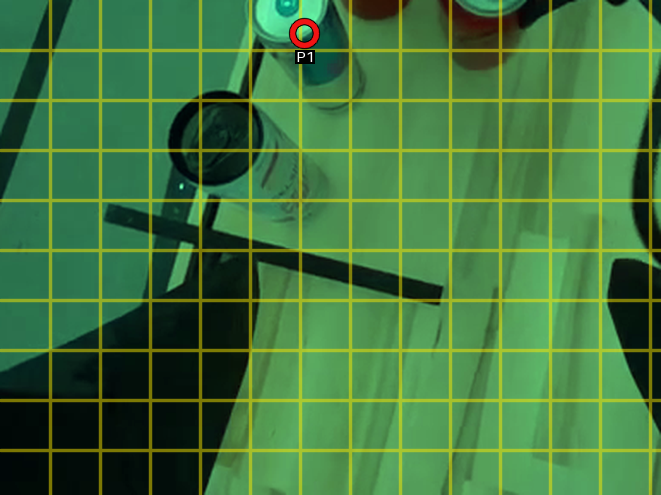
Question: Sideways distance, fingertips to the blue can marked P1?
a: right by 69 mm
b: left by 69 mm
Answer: b

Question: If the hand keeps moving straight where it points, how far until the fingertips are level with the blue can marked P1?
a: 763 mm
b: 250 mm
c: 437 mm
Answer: b

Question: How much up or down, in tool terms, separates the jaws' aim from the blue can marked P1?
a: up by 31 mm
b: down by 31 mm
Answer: a

